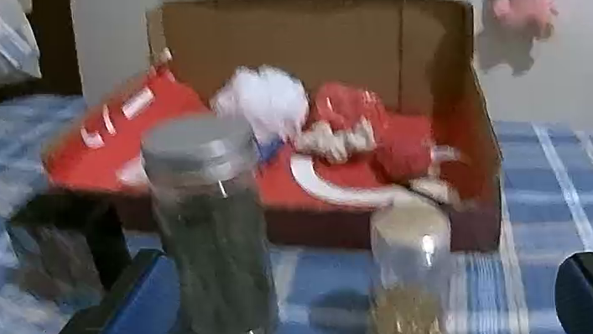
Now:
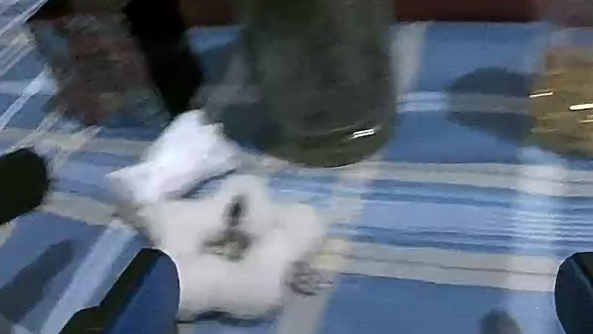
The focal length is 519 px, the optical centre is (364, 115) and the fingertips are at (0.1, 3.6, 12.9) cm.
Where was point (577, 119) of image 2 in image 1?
[399, 333]
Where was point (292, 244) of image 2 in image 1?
out of view
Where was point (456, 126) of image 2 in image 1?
[316, 332]
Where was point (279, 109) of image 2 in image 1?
[194, 316]
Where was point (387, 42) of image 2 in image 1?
[270, 268]
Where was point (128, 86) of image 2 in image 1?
[82, 280]
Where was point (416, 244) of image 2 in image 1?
out of view
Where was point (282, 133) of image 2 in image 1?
[196, 332]
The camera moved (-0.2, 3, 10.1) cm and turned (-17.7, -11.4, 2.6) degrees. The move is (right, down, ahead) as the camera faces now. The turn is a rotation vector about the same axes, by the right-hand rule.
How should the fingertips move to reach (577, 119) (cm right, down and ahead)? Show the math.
Same point in image 1: (399, 333)
Lens distortion: too large to triangulate
Estimated depth ~ 17.6 cm
Right of the camera ~ 7.7 cm
Down from the camera ~ 0.1 cm
Offset = (right, down, depth) - fingertips = (7.7, 0.1, 17.6) - (0.1, 3.6, 12.9) = (7.6, -3.5, 4.7) cm
Would closing now pinch that exact spot? no
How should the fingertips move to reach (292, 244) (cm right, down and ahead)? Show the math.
Same point in image 1: out of view, so can't triangulate
Estimated depth ~ 15.6 cm
Right of the camera = (x - centre x) * depth / focal length = (292 - 364) * 15.6 / 519 = -2.2 cm
Down from the camera = (y - centre y) * depth / focal length = (244 - 115) * 15.6 / 519 = 3.9 cm
Offset = (right, down, depth) - fingertips = (-2.2, 3.9, 15.6) - (0.1, 3.6, 12.9) = (-2.3, 0.3, 2.7) cm
Would closing now pinch that exact spot? no
